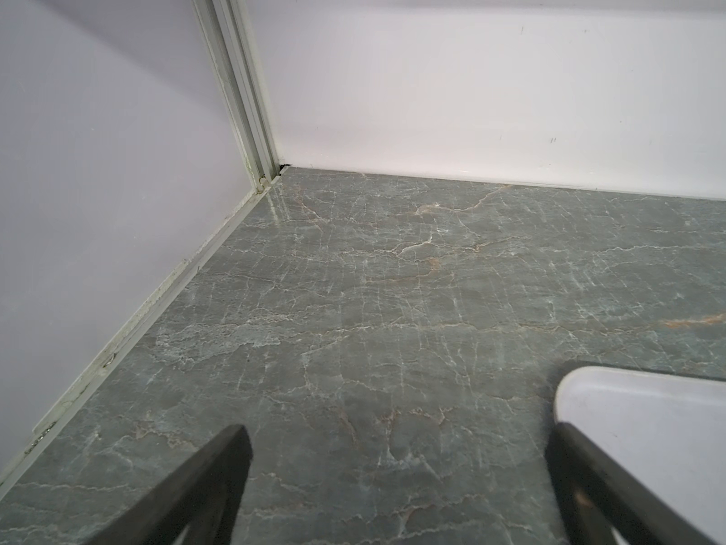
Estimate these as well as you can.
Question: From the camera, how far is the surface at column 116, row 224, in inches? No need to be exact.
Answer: around 12 inches

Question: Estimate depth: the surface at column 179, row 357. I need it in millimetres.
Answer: around 245 millimetres

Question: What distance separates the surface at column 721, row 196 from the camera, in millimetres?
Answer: around 340 millimetres

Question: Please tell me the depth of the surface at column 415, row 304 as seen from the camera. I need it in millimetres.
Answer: around 255 millimetres

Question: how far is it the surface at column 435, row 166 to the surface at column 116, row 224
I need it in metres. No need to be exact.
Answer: around 0.35 metres

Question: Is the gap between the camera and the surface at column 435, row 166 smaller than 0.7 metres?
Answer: yep

